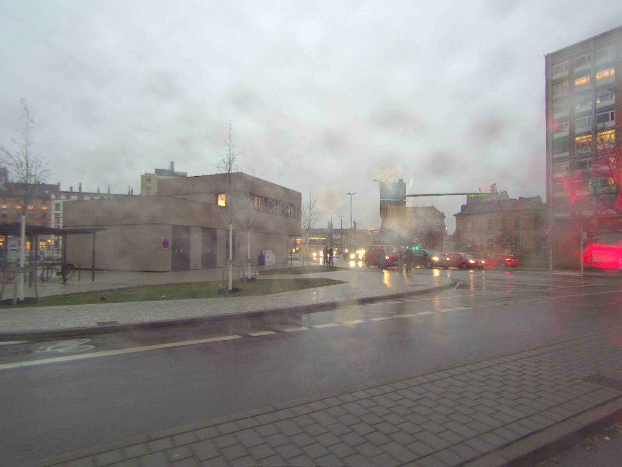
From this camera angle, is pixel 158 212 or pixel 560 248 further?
pixel 560 248

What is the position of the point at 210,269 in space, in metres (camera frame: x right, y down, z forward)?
(-6.32, 2.16, 23.58)

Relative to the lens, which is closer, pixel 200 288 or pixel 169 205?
pixel 200 288

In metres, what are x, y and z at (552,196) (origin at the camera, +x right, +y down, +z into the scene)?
(45.57, -6.75, 75.34)

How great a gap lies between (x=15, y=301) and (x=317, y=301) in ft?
28.0

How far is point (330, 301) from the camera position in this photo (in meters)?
10.3

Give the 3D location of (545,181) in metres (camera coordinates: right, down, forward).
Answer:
(44.79, -9.46, 76.16)

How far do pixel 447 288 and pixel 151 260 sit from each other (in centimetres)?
1701

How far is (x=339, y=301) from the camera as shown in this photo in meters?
10.4

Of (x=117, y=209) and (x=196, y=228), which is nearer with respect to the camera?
(x=117, y=209)

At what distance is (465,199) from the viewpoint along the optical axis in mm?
61153

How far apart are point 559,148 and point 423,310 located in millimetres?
80517

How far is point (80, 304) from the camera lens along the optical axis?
9421mm

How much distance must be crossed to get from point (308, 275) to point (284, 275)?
1.33 meters

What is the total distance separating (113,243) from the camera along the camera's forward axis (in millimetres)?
24221

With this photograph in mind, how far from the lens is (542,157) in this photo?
7660 centimetres

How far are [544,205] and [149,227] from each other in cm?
7627

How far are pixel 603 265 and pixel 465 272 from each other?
35.3m

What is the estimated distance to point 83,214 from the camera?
25155 millimetres

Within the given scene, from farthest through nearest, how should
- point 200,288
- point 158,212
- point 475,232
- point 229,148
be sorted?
point 475,232 > point 158,212 > point 200,288 > point 229,148

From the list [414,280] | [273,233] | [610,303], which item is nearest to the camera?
[414,280]

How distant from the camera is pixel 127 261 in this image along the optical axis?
23.6m

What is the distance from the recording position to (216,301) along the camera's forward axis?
998 centimetres
